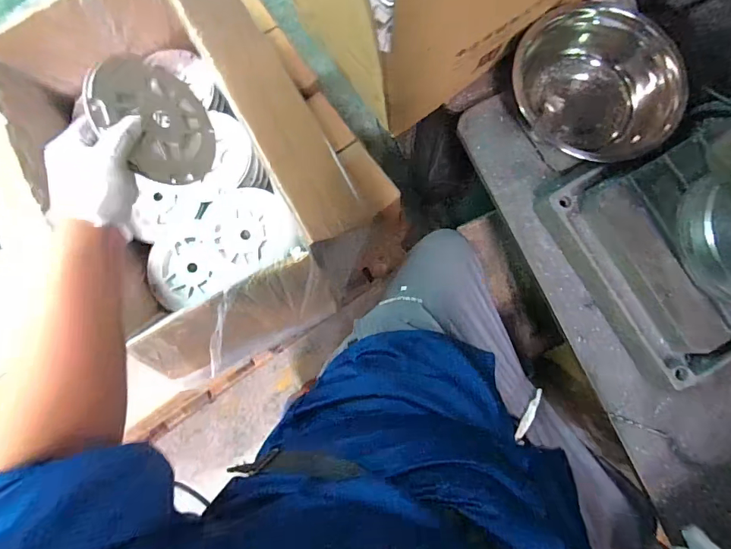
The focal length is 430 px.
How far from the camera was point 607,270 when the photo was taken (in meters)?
0.544

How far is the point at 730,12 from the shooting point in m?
0.606

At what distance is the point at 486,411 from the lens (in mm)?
521

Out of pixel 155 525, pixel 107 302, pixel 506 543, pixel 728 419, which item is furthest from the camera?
pixel 728 419

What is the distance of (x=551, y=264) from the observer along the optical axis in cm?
59.5

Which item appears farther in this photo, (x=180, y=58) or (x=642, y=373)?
(x=180, y=58)

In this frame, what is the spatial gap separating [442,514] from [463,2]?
0.688 metres

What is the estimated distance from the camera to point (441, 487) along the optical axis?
33.9cm

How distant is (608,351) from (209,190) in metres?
0.620

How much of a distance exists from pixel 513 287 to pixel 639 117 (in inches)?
17.43

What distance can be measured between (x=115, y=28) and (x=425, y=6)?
45.6 cm

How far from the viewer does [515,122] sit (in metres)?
0.620

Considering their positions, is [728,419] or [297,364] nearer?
[728,419]

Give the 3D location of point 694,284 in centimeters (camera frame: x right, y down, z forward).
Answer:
(40.6, 1.2, 50.4)

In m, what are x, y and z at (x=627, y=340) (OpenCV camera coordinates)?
(0.352, 0.088, 0.557)

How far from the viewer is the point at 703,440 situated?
21.71 inches

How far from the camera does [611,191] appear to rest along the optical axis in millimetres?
549

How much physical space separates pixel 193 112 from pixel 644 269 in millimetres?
581

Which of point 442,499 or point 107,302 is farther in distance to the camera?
point 107,302

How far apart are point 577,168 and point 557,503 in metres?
0.437

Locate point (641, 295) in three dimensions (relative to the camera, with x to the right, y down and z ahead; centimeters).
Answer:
(35.4, 2.7, 52.9)

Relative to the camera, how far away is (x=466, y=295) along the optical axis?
2.094 ft

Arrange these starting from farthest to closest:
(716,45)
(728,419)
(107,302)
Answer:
(716,45) > (728,419) > (107,302)
